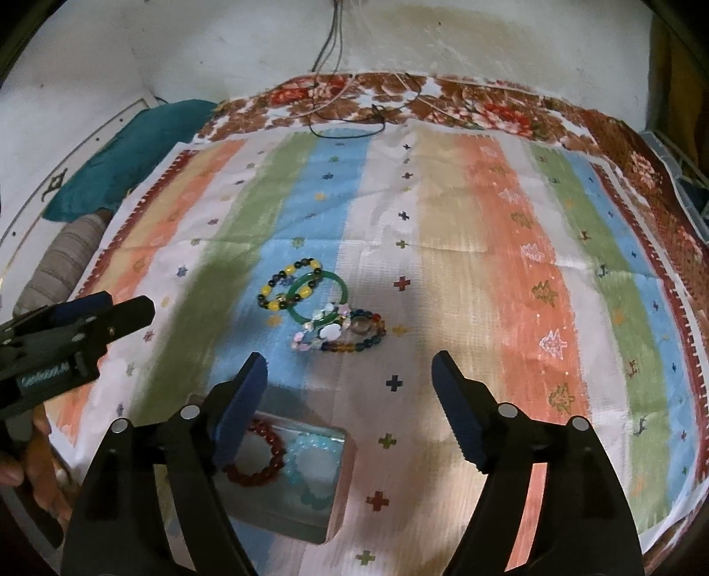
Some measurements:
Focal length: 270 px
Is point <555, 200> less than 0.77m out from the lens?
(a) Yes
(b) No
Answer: (a) Yes
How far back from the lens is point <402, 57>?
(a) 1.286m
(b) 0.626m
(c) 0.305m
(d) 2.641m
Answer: (b) 0.626m
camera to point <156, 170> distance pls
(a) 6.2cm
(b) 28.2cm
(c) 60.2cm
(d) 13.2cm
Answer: (c) 60.2cm
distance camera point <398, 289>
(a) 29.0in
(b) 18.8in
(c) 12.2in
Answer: (c) 12.2in
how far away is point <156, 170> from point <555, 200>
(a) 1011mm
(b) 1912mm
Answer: (a) 1011mm
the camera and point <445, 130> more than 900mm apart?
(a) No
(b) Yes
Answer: (a) No
